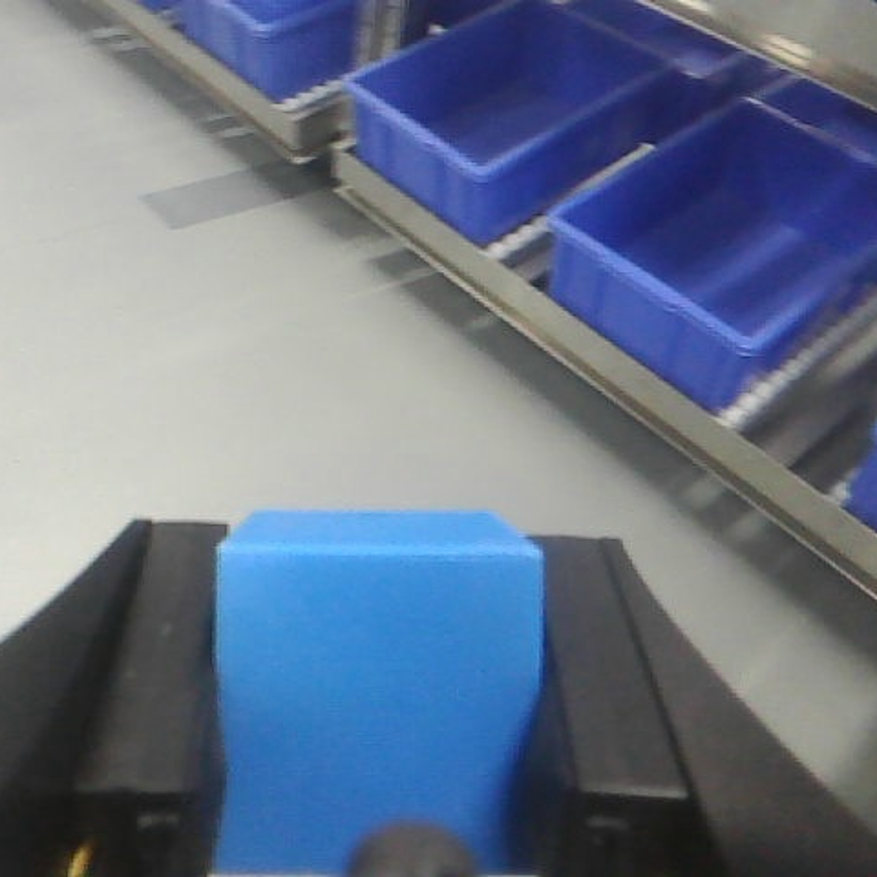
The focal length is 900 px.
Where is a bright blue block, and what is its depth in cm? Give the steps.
Pixel: (379, 687)
Edge pixels: (217, 691), (537, 694)
Apparent span = √((537 − 217)² + (694 − 691)²) = 320 px
Physical span ≈ 3.5 cm
Depth = focal length × physical span ÷ apparent span = 900 × 3.5 ÷ 320 = 9.8 cm
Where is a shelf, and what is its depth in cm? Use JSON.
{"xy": [647, 393], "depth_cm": 129.6}
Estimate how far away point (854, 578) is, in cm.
118.9
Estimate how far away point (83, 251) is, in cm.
174.1
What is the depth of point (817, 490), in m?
1.18
